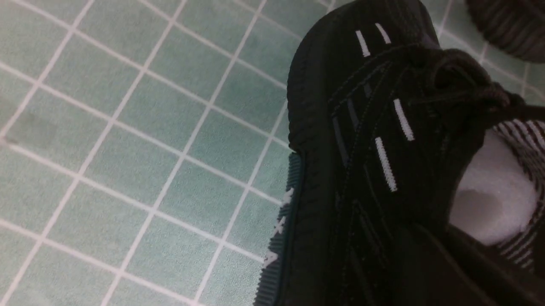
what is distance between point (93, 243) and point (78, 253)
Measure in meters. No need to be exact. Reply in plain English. distance from point (93, 243) to point (78, 253) is roughly 0.01 meters
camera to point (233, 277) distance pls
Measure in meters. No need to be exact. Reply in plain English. Point (233, 277) sits 0.25 meters from the camera.
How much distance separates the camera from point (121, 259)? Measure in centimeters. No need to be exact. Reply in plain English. Point (121, 259) sits 23 centimeters from the camera.
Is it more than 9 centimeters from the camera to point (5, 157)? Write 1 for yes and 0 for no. 1
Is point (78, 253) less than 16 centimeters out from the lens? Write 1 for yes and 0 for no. 0
